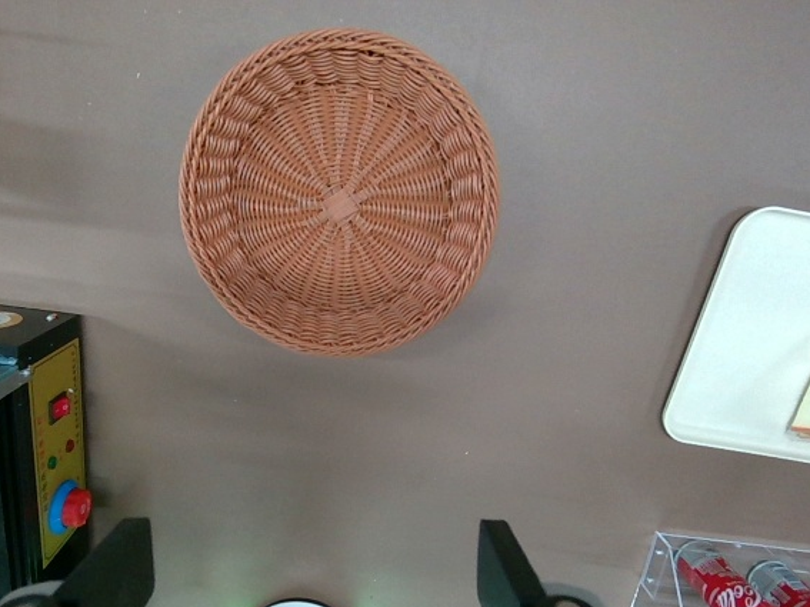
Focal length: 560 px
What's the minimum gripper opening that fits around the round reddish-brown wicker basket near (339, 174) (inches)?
11.4 inches
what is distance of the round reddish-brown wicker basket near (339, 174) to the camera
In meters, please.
0.543 meters
